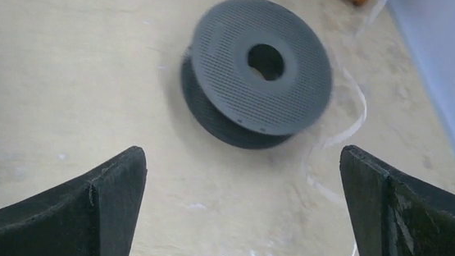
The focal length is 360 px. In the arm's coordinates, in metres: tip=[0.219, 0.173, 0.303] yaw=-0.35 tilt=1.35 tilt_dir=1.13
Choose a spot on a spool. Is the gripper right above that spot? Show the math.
Spool: pixel (279, 103)
Going straight down, the gripper lands at: (155, 232)
Error right in the picture ≈ 0.128 m
Error up in the picture ≈ 0.151 m
Picture right, in the arm's axes = (cos(yaw), sin(yaw)) = (cos(-0.35), sin(-0.35)) = (0.939, -0.343)
Picture up, in the arm's axes = (-sin(yaw), cos(yaw)) = (0.343, 0.939)
Move = error right × picture right + error up × picture up = 0.128 × (0.939, -0.343) + 0.151 × (0.343, 0.939) = (0.172, 0.098) m
New position = tip + move = (0.219, 0.173) + (0.172, 0.098) = (0.391, 0.271) m
Length of the move = √(0.172² + 0.098²) = 0.198 m
Lined up (within 0.02 m)? 0.198 ≥ 0.02, so no
